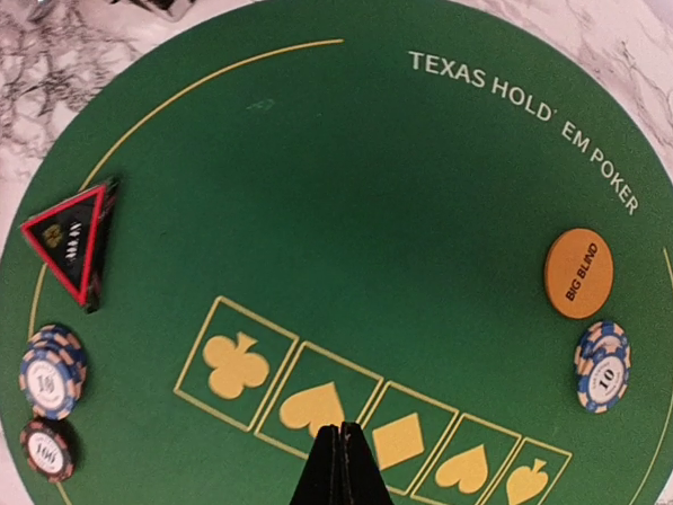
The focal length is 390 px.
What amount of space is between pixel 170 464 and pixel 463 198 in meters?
0.206

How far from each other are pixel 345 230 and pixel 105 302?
0.419ft

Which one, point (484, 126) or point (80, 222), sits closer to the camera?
point (80, 222)

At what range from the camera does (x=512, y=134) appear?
7.32 inches

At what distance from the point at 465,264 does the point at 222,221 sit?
0.118 m

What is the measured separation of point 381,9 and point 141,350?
0.722 ft

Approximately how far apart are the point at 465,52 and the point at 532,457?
23.2 centimetres

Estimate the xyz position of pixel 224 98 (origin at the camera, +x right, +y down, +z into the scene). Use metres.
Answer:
(-0.056, -0.077, 0.179)

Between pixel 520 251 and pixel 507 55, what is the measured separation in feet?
0.366

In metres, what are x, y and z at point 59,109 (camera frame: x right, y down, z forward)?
(-0.161, -0.082, 0.175)

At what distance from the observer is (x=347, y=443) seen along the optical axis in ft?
0.268

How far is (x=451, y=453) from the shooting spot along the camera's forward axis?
181mm

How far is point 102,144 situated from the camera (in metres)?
0.175

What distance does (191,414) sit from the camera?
0.575 feet

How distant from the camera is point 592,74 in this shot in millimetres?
192

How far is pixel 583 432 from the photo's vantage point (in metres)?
0.186

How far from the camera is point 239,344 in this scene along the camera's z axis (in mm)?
177

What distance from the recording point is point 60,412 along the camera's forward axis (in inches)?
6.23

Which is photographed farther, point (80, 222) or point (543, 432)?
point (543, 432)

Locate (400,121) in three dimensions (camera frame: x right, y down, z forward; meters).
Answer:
(0.032, -0.065, 0.183)
